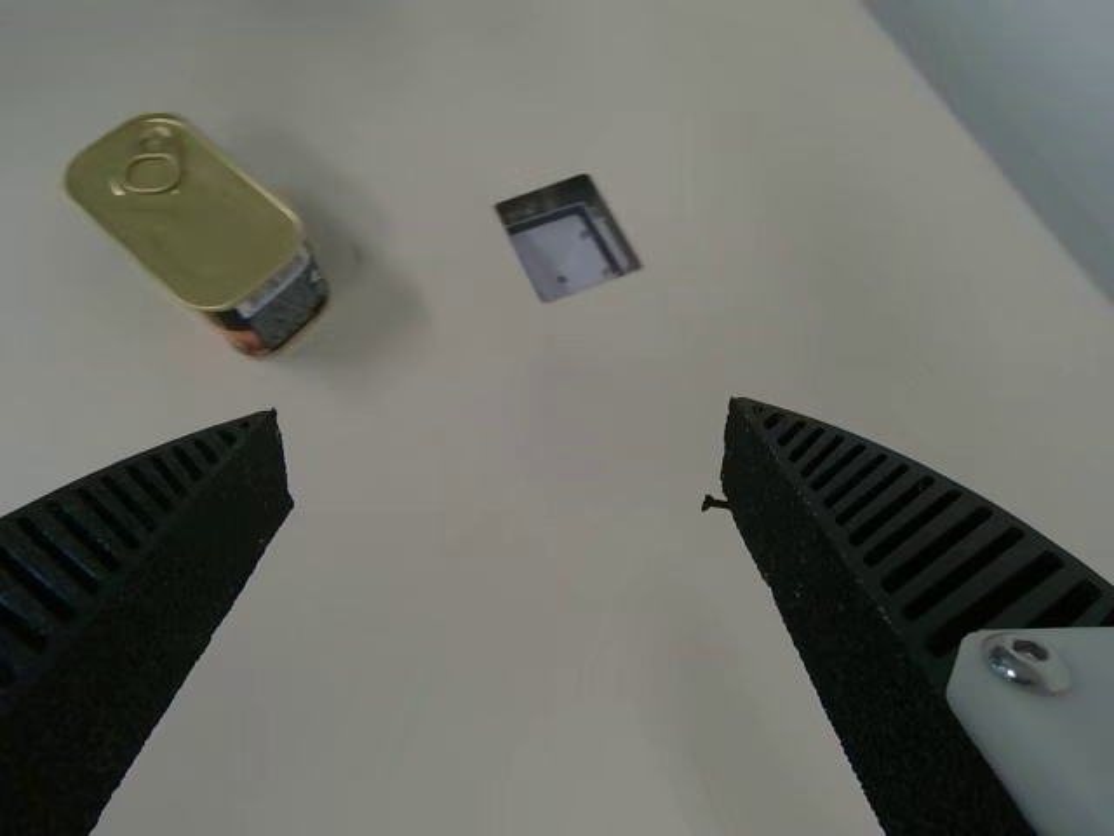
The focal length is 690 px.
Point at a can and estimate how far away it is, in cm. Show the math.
Pixel: (206, 230)
Edge pixels: (108, 133), (305, 323)
Apparent span = √((305 - 108)² + (323 - 133)²) = 274 px
True span ≈ 11.1 cm
Distance = focal length × true span / apparent span = 690 × 11.1 / 274 = 28.0 cm
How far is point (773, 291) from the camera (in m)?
0.326
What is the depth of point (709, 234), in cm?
33.6
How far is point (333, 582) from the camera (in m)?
0.270
